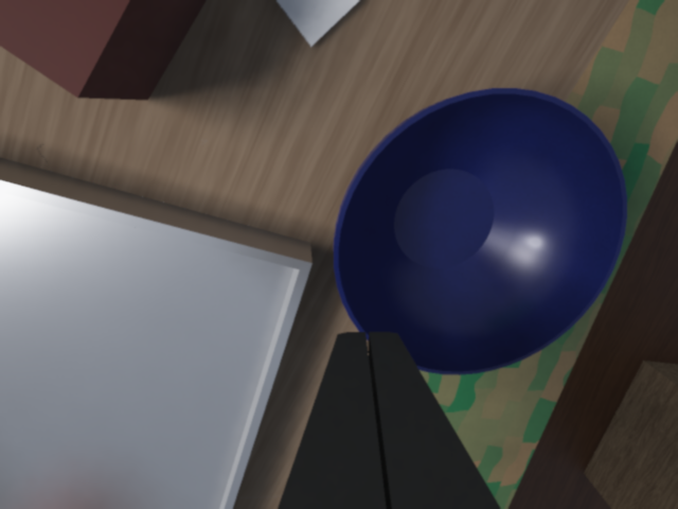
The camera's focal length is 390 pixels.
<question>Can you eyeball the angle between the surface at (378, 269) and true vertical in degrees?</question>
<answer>About 50 degrees</answer>
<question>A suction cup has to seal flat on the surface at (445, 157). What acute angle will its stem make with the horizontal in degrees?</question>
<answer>About 56 degrees</answer>
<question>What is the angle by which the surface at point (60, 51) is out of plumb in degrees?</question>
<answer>About 90 degrees</answer>
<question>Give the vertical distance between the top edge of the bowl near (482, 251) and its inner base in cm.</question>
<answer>About 3.4 cm</answer>
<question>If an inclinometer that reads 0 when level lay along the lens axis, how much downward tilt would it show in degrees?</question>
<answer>About 68 degrees</answer>
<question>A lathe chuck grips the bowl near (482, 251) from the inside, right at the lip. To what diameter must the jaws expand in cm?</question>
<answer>About 9.2 cm</answer>
